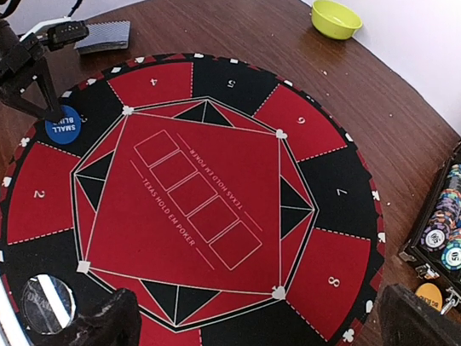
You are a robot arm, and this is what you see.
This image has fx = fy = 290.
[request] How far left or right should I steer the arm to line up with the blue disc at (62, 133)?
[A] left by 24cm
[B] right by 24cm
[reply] A
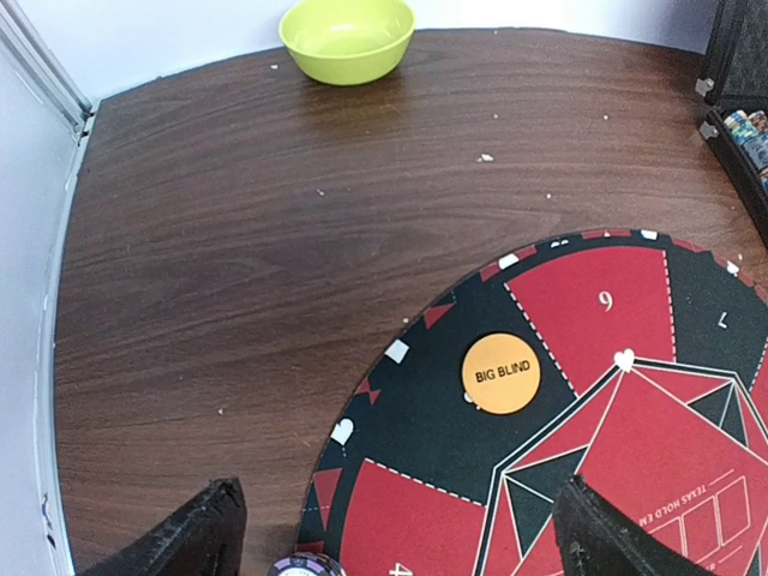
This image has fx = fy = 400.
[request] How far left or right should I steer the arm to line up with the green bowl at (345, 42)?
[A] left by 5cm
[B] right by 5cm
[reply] A
